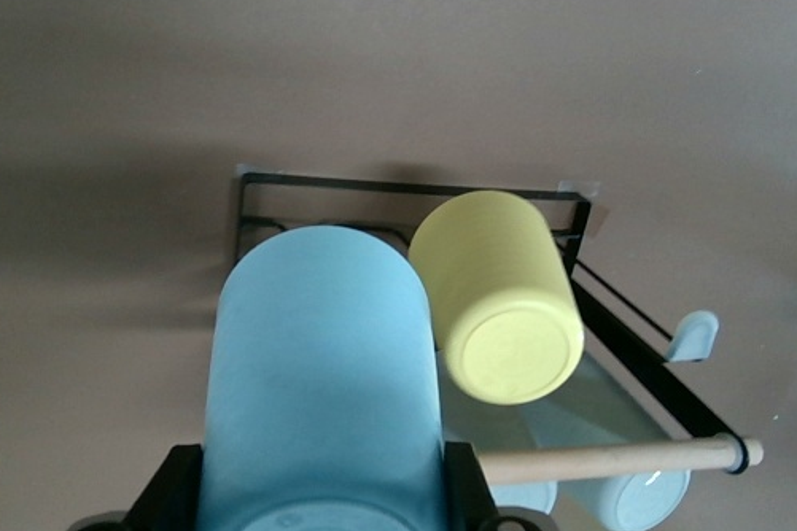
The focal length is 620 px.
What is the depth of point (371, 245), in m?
0.185
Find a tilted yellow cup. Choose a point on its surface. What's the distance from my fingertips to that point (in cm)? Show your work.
Where the fingertips would meet: pixel (324, 470), depth ≈ 16.4 cm
Tilted yellow cup: pixel (498, 294), depth ≈ 23.8 cm
Forward = object depth - fingertip depth = 23.8 - 16.4 = 7.4 cm
Right of the fingertips ≈ 6.3 cm
Down from the fingertips ≈ -4.0 cm
Total distance = sqrt(forward^2 + right^2 + down^2) = sqrt(7.4^2 + 6.3^2 + (-4.0)^2) = 10.5 cm
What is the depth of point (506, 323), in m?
0.240
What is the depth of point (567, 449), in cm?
25.5
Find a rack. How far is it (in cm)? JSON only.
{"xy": [326, 182], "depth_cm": 36.8}
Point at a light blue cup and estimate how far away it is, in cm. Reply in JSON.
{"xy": [317, 391], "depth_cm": 14.3}
